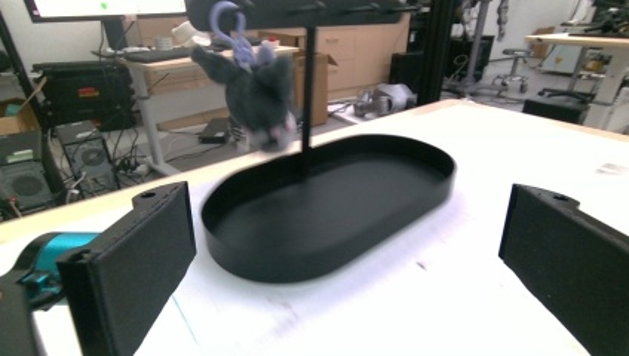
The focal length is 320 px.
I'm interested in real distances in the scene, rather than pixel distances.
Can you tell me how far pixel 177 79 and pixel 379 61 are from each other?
6.875 feet

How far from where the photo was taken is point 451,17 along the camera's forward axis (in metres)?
1.349

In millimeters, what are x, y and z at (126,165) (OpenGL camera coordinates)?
(-1073, 73, -1827)

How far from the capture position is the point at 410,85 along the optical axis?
3.299 m

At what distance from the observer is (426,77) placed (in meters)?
1.460

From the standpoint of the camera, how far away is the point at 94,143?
1.367 meters

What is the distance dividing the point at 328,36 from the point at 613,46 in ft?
6.600

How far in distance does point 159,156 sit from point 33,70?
1.207m

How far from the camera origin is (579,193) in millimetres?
367

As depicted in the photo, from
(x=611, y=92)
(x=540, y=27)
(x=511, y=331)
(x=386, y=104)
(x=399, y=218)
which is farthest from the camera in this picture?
(x=540, y=27)

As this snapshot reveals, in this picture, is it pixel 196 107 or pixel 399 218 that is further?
pixel 196 107

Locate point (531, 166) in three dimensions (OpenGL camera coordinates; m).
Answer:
(0.291, 0.015, -0.429)

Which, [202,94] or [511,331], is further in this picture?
[202,94]

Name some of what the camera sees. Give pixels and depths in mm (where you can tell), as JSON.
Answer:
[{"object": "plush", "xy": [255, 92]}, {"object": "tray", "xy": [327, 223], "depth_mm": 314}]

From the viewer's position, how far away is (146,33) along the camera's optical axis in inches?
79.35

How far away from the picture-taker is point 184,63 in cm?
127.4

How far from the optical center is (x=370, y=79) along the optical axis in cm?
339.8

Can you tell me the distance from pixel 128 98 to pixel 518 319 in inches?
108.69
